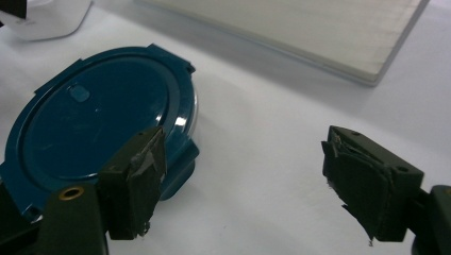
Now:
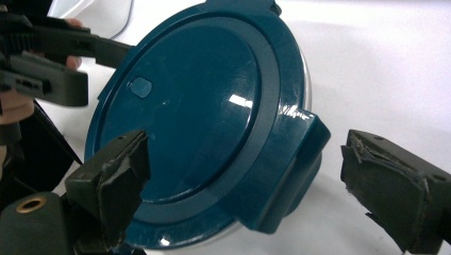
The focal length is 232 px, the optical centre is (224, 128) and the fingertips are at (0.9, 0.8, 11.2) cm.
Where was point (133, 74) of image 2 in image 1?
[75, 82]
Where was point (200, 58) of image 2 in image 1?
[133, 86]
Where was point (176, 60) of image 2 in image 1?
[114, 81]
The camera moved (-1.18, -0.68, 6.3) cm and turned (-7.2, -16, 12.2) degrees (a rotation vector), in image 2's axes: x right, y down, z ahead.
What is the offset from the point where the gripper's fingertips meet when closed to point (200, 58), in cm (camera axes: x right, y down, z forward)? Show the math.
In image 1: (133, 86)
Lens distortion: small
Corrected for the turn = (133, 86) rotated by (7.2, 16, -12.2) degrees = (191, 72)
Disparity in y = 72 − 58 = 14 px
Pixels from centre = 72 − 128 = -56 px
Depth = (focal length × move down − pixels from centre × move ahead) / disparity = (232 × (-0.68) − (-56) × 6.3) / 14 = (-157.76 − (-352.8)) / 14 = 195.04 / 14 = 13.9 cm
Right of the camera = (x − centre x) × depth / focal length = (200 − 224) × 13.9 / 232 = -1.4 cm
Down from the camera = (y − centre y) × depth / focal length = (58 − 128) × 13.9 / 232 = -4.2 cm
From the fingertips = (right, down, depth) − fingertips = (-1.4, -4.2, 13.9) − (0.9, 0.8, 11.2) = (-2.3, -5.0, 2.7) cm
Would the fingertips close on that exact spot? no
